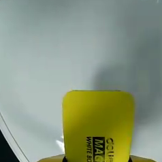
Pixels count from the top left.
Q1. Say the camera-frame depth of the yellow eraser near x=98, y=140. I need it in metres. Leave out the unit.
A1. 0.086

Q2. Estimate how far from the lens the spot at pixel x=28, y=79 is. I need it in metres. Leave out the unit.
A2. 0.196

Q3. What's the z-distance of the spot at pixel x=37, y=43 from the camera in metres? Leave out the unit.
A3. 0.199

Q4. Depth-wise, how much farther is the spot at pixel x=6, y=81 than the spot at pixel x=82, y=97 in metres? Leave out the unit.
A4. 0.114

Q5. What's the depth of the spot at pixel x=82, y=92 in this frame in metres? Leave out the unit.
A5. 0.091

